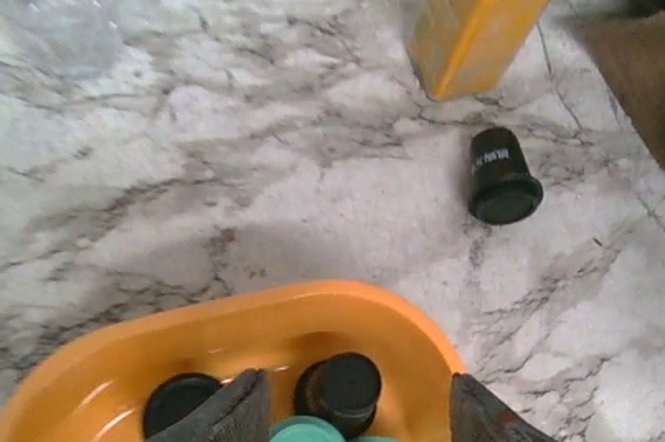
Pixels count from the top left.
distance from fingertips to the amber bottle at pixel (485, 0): 8 in
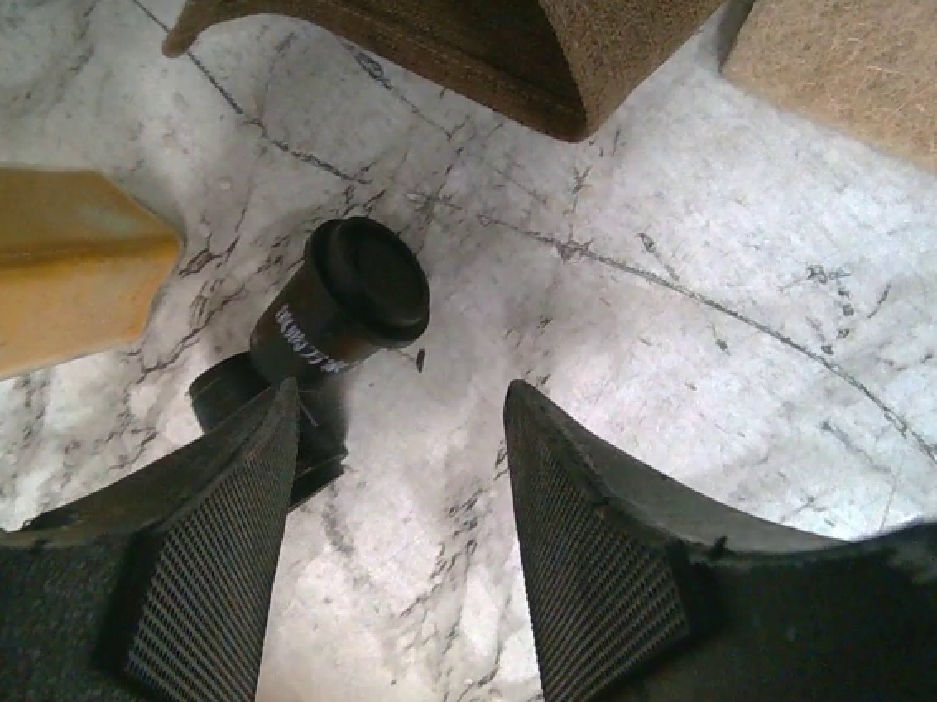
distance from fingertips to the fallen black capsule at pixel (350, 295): 1 in
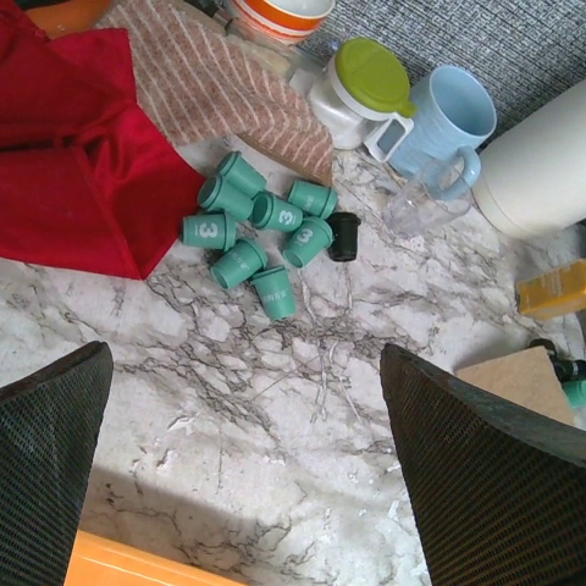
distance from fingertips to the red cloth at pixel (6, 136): 12 in
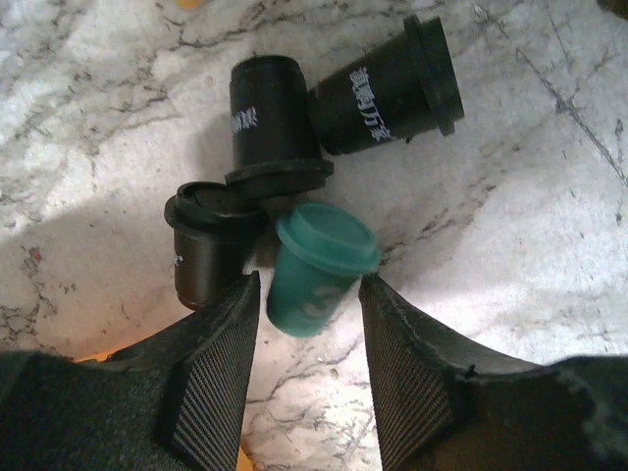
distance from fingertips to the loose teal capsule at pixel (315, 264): 1 in
